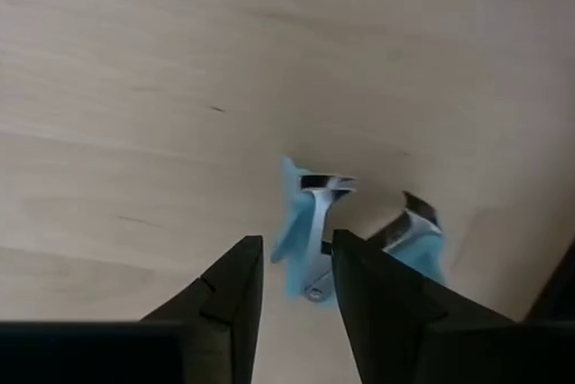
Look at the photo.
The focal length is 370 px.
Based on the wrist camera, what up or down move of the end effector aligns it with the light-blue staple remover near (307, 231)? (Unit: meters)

Up by 0.005 metres.

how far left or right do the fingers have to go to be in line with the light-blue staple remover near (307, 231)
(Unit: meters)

Right by 0.003 metres.

